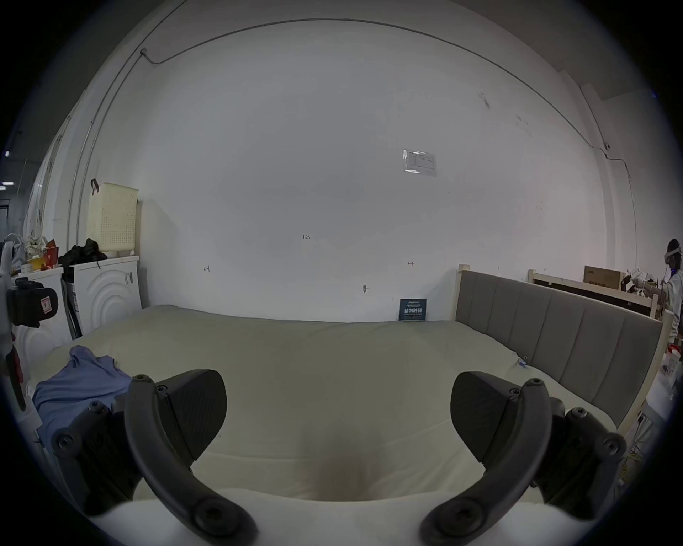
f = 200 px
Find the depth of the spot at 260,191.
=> The depth is 41.3 in.
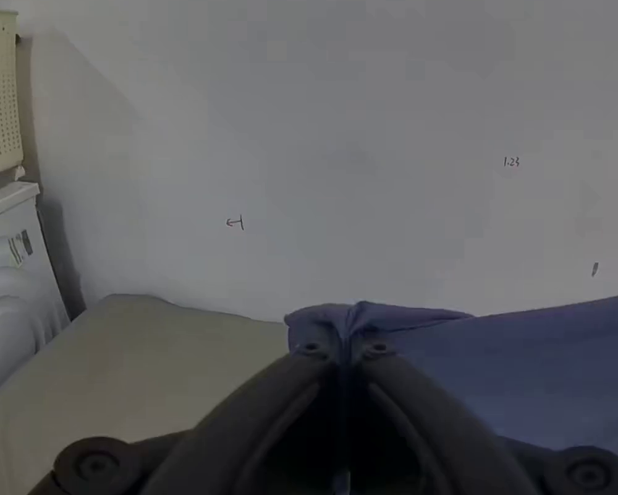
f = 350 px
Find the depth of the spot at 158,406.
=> The depth is 25.8 in.
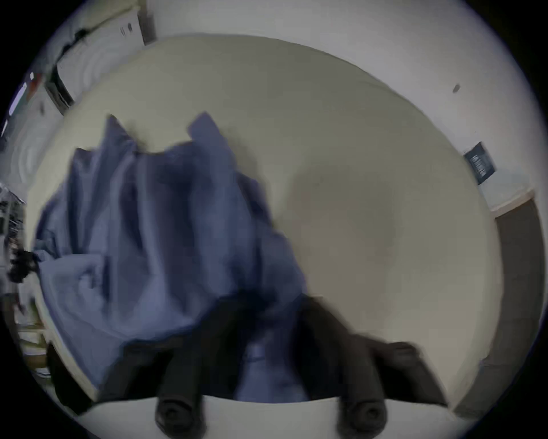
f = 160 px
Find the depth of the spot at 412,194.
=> The depth is 6.4 in.
